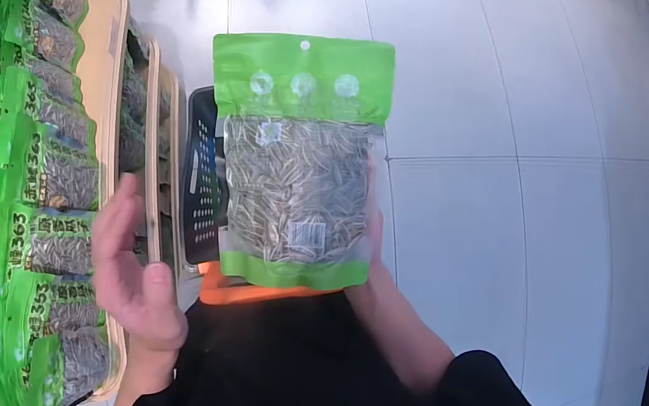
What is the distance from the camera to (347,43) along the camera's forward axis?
1.165ft

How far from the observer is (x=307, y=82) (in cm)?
35.9

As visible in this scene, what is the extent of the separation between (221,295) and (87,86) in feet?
1.963

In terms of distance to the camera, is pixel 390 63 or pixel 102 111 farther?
pixel 102 111

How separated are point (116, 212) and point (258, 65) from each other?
0.679ft

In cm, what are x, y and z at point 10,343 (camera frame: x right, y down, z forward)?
(-52.0, 23.5, 43.5)

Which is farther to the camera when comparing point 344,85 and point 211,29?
point 211,29

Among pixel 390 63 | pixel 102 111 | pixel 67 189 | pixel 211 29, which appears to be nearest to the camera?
pixel 390 63

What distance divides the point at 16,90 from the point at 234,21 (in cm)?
117.8

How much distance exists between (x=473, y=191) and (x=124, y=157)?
1.333 meters

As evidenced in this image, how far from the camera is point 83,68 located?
72.9 centimetres

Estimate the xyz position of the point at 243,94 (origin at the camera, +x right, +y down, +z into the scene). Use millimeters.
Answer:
(-79, -108, 360)

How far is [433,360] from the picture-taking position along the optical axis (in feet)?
1.269

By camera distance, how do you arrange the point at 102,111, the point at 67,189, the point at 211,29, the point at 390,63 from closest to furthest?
the point at 390,63
the point at 67,189
the point at 102,111
the point at 211,29

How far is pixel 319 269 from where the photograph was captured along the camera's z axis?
1.159 feet

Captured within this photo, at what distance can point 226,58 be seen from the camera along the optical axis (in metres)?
0.344

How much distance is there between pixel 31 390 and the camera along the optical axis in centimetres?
43.1

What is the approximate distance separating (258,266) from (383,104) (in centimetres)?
20.1

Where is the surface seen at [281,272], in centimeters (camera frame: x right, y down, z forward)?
(-4.0, 6.5, 34.9)

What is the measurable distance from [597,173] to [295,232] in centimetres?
196.0

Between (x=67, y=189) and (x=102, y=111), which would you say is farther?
(x=102, y=111)

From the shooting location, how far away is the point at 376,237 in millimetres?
388

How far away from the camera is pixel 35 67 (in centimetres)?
57.4
